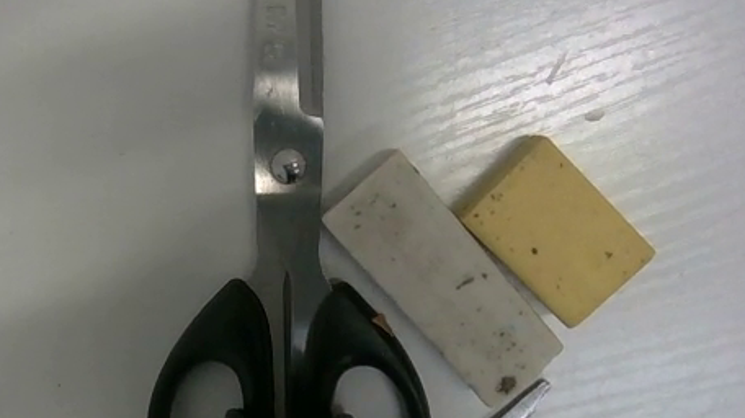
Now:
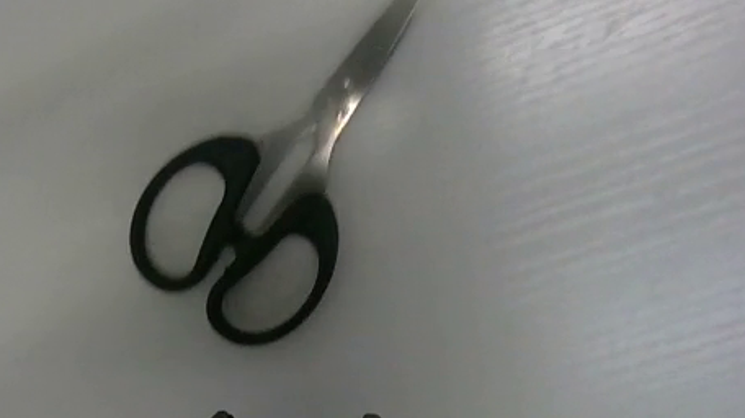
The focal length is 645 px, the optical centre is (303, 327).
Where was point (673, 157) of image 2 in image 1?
out of view
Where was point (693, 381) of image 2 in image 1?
out of view
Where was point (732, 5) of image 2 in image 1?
out of view
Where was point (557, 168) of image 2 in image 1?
out of view
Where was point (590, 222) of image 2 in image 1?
out of view
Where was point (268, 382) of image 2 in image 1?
out of view
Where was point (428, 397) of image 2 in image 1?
out of view
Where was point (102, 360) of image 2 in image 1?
out of view
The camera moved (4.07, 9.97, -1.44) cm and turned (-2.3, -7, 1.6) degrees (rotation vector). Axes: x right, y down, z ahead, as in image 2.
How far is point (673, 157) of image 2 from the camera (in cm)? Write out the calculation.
In image 1: out of view, so can't triangulate
Estimated depth ≈ 15.9 cm
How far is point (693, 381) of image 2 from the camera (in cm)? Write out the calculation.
In image 1: out of view, so can't triangulate
Estimated depth ≈ 17.8 cm
